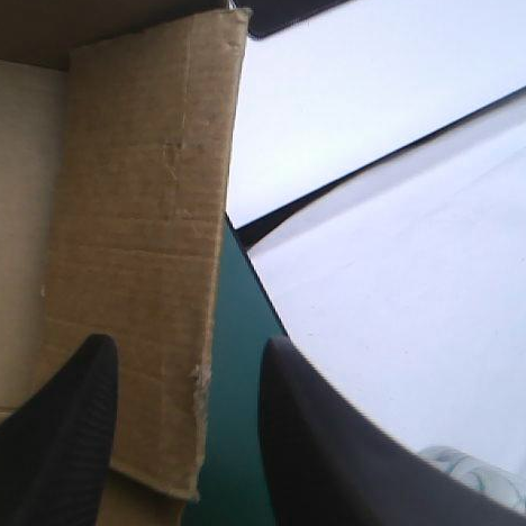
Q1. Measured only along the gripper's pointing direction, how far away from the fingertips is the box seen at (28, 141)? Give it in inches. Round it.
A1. 7 inches.

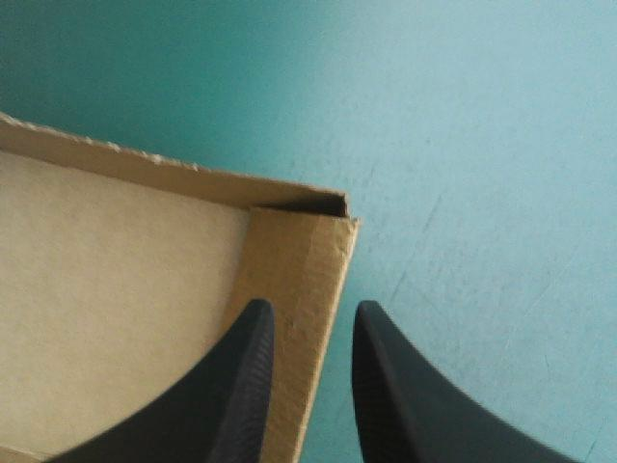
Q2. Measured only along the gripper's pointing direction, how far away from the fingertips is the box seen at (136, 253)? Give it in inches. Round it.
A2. 6 inches.

